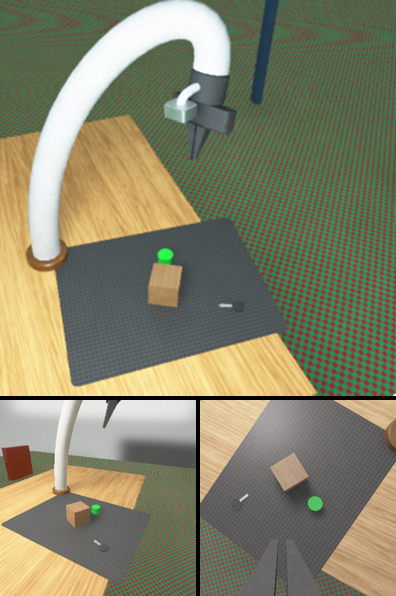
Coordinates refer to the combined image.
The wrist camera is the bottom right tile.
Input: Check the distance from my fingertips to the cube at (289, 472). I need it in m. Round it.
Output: 0.26 meters
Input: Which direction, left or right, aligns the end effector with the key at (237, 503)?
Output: Left
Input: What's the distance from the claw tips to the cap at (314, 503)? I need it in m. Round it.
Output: 0.29 meters
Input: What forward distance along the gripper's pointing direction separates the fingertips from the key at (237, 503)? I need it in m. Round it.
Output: 0.30 meters
